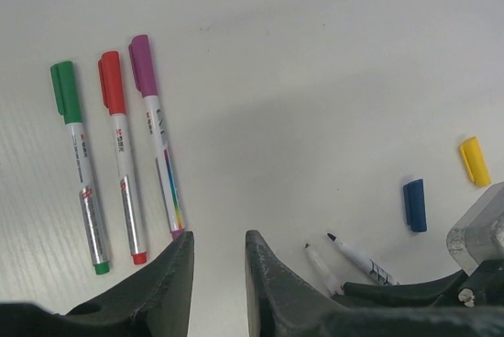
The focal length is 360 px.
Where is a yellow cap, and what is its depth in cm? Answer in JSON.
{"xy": [475, 160], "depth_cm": 29.3}
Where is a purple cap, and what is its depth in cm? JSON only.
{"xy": [142, 64], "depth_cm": 23.9}
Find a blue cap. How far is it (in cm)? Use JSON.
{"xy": [414, 205], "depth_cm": 28.0}
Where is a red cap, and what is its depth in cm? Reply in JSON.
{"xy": [112, 82], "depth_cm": 23.4}
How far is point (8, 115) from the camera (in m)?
0.227
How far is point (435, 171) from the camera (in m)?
0.294
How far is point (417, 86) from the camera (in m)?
0.294
